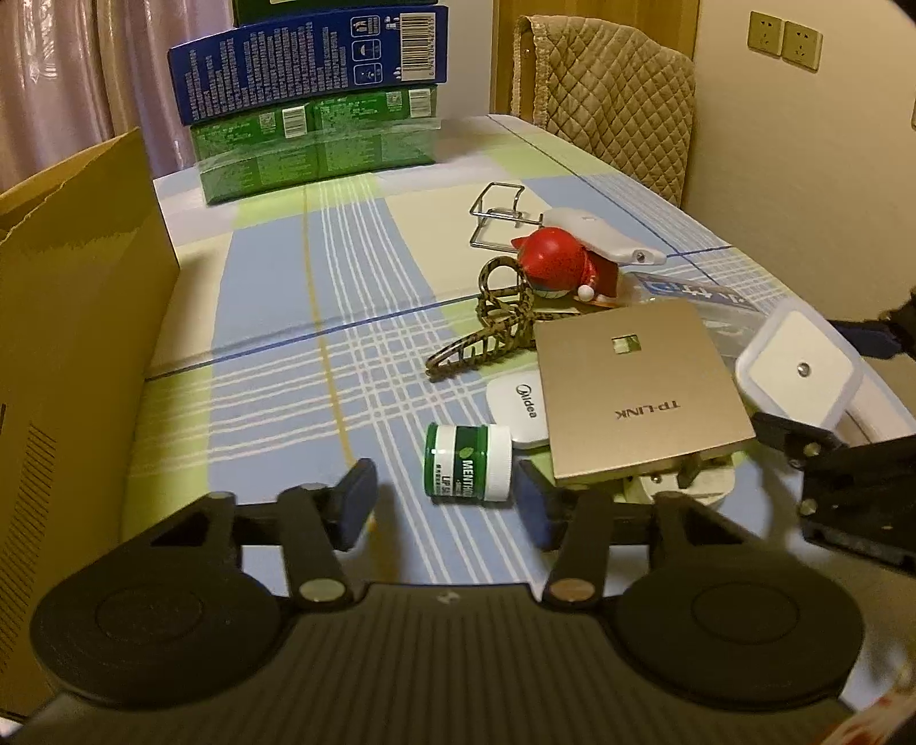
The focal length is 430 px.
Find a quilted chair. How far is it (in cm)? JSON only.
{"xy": [613, 109], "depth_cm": 62.5}
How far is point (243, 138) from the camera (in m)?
0.355
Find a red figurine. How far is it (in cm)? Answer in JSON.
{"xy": [553, 270], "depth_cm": 24.8}
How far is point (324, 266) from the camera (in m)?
0.302
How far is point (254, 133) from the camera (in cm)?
35.6
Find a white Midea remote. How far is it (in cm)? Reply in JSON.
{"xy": [518, 410], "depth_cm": 19.2}
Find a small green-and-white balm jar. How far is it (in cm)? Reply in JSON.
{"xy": [467, 465], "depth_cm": 15.7}
